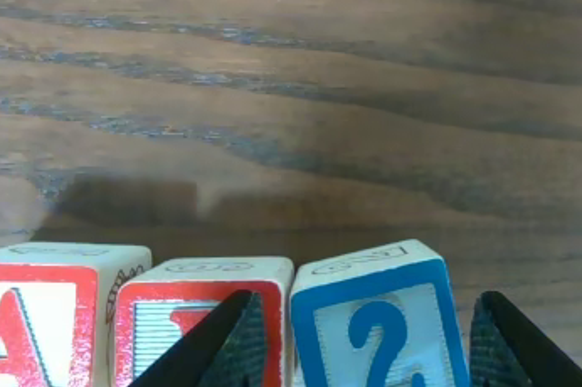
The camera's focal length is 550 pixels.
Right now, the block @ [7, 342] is 0.06 m from the gripper tips.
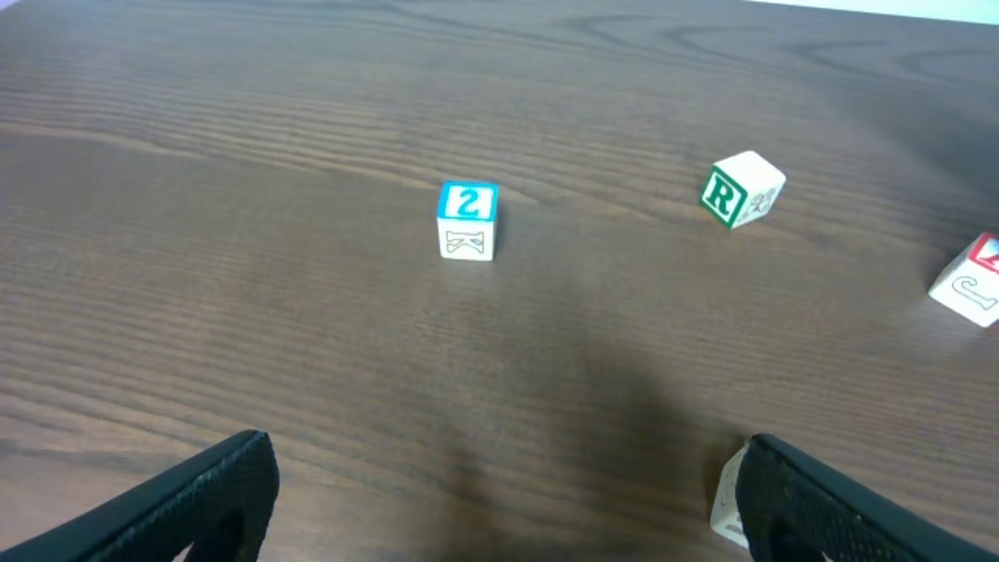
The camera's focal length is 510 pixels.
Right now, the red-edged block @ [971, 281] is 0.30 m from the gripper tips.
